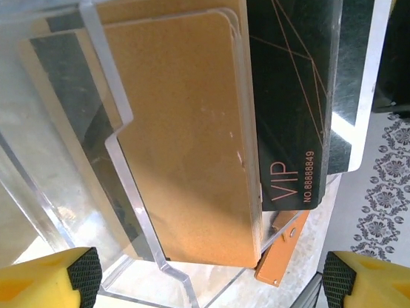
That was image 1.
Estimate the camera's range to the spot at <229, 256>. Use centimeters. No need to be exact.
Roughly 10 centimeters.
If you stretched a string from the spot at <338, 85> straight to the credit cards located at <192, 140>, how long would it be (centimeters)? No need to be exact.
It comes to 7 centimeters.
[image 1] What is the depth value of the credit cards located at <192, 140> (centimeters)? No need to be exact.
That's 8 centimeters.
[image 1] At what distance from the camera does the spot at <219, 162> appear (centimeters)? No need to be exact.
Maybe 8 centimeters.
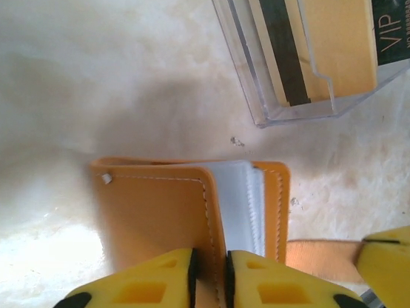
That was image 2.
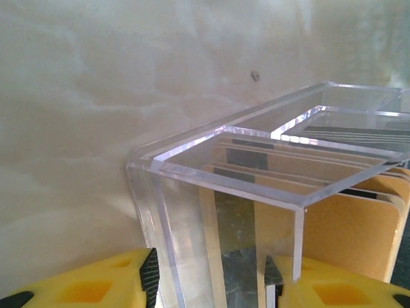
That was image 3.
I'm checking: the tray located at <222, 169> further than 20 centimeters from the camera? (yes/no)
No.
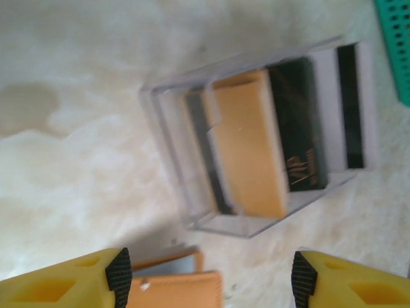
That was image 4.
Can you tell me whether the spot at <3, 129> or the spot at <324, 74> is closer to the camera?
The spot at <3, 129> is closer.
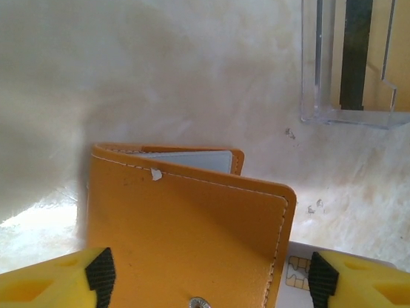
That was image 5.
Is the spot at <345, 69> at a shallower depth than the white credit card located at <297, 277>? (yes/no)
No.
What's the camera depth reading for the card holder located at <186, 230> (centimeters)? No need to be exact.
Looks like 10 centimeters.
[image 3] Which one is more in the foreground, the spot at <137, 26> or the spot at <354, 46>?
The spot at <137, 26> is closer.
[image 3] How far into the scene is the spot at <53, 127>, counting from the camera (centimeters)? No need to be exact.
It's roughly 7 centimeters from the lens.
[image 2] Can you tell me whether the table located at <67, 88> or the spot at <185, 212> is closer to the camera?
Should be the spot at <185, 212>.
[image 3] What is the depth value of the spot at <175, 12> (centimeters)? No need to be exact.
It's roughly 8 centimeters from the lens.
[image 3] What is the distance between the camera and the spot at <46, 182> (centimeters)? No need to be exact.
Approximately 7 centimeters.
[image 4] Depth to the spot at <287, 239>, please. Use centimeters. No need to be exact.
It's 28 centimeters away.
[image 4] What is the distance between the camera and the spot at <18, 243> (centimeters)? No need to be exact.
Roughly 15 centimeters.
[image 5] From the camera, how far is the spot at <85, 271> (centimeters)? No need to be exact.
I'd estimate 8 centimeters.
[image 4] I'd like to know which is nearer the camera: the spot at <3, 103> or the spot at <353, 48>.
Should be the spot at <3, 103>.
